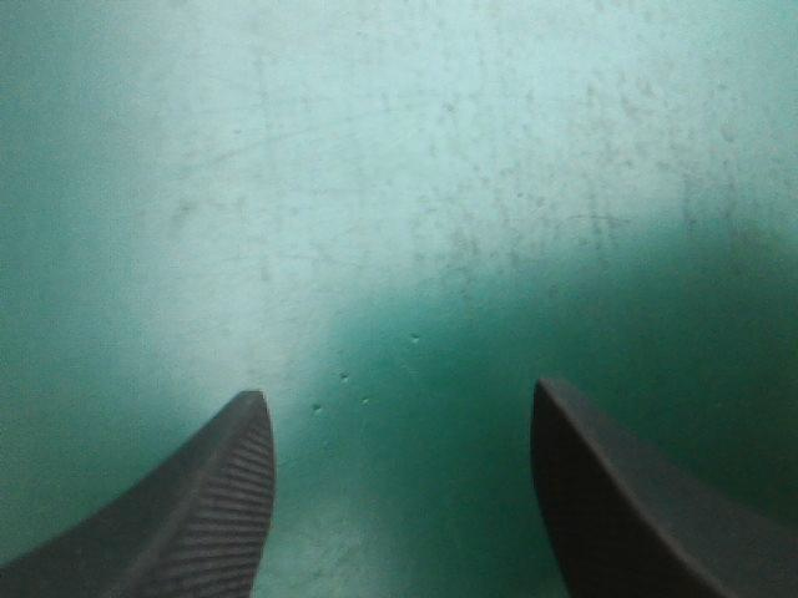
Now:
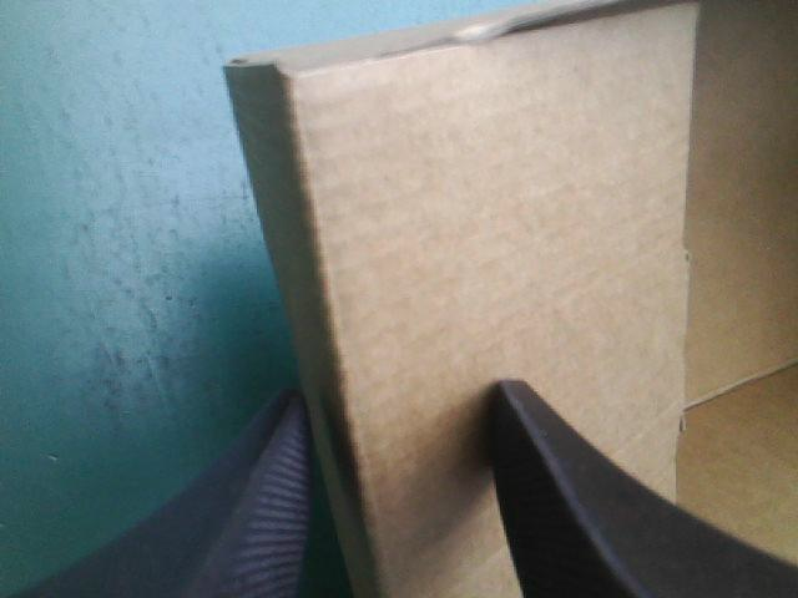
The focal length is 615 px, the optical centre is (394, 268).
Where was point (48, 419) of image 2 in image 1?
[411, 295]
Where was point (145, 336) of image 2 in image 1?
[498, 229]
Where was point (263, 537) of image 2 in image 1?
on the gripper
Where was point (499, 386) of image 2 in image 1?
on the gripper
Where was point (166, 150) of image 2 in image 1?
[520, 47]
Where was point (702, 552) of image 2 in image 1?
on the gripper
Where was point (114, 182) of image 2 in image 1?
[473, 70]
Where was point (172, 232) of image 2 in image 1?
[523, 130]
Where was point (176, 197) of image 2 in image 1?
[527, 95]
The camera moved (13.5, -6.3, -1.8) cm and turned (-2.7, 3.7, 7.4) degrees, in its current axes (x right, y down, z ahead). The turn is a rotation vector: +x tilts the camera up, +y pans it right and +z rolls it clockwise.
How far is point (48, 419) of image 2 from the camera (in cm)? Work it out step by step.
In image 1: (411, 295)
Lens distortion: small
With the camera's turn undone = (411, 295) rotated by (2.7, -3.7, -7.4) degrees = (373, 266)
Shift in x = 373 − 48 = 325 px
Pixels from centre = 373 − 394 = -21 px
Depth = (focal length × move right − pixels from centre × move ahead) ÷ shift = (615 × 13.5 − (-21) × (-1.8)) ÷ 325 = (8302.5 − 37.8) ÷ 325 = 8264.7 ÷ 325 = 25.4 cm
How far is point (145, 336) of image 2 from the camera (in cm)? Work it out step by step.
In image 1: (498, 229)
Lens distortion: small
With the camera's turn undone = (498, 229) rotated by (2.7, -3.7, -7.4) degrees = (450, 190)
Shift in x = 450 − 145 = 305 px
Pixels from centre = 450 − 394 = 56 px
Depth = (focal length × move right − pixels from centre × move ahead) ÷ shift = (615 × 13.5 − 56 × (-1.8)) ÷ 305 = (8302.5 − (-100.8)) ÷ 305 = 8403.3 ÷ 305 = 27.6 cm
